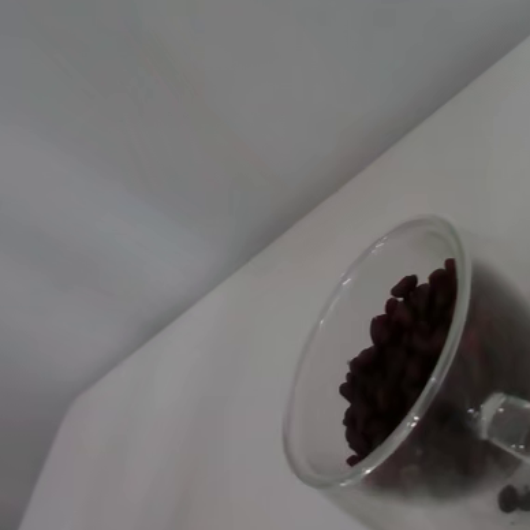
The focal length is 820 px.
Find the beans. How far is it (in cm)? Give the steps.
Location: (402, 354)
Endpoints: (349, 445), (448, 259)
Span in pixels = sqrt((448 - 349)^2 + (445 - 259)^2) = 211 px
True span ≈ 6.6 cm
Depth = focal length * true span / span in pixels = 820 * 6.6 / 211 = 25.6 cm
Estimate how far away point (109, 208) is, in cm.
59.9
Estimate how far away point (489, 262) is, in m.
0.352
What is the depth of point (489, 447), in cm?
21.8
